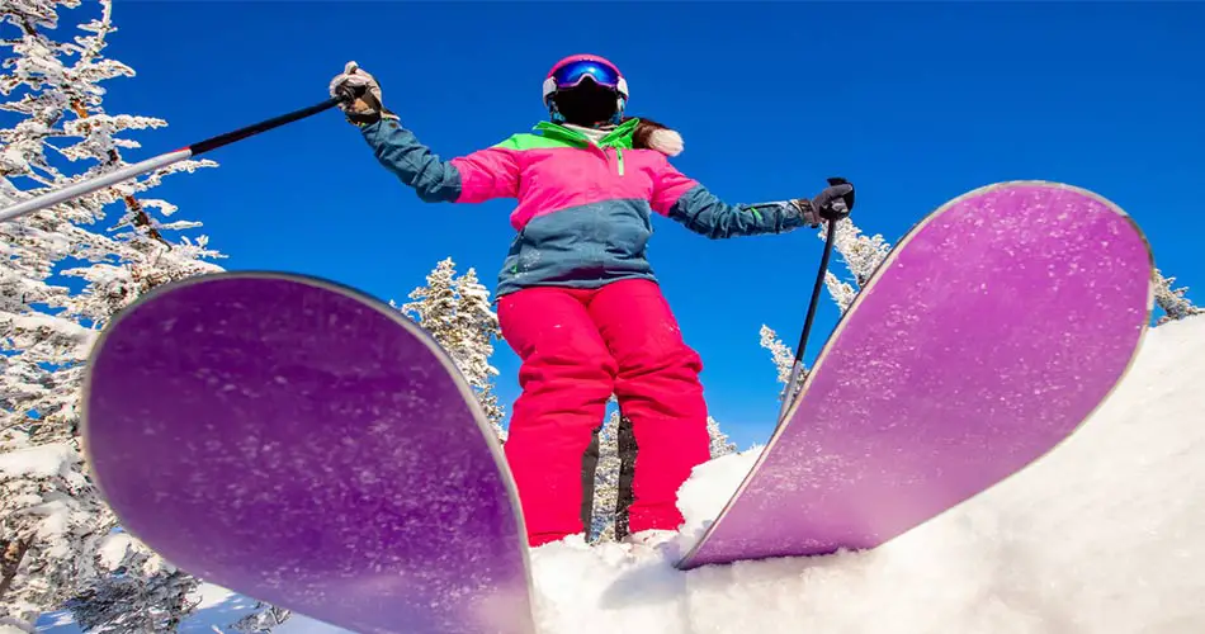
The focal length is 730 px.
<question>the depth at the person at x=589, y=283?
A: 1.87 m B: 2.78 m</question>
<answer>A</answer>
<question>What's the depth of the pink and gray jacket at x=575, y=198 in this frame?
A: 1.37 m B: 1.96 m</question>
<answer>B</answer>
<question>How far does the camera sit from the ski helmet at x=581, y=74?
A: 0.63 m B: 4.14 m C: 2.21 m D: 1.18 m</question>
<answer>C</answer>
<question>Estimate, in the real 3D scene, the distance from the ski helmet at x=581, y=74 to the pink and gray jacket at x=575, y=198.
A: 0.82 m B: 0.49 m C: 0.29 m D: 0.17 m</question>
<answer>B</answer>
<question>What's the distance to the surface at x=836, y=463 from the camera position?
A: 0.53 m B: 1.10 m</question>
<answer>B</answer>
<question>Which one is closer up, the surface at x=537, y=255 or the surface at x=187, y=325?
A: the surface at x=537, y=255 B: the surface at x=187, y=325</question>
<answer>B</answer>
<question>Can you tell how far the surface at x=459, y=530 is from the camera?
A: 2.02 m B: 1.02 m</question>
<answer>B</answer>
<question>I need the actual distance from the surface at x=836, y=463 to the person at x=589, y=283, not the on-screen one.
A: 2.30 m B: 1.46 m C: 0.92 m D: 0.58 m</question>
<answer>C</answer>
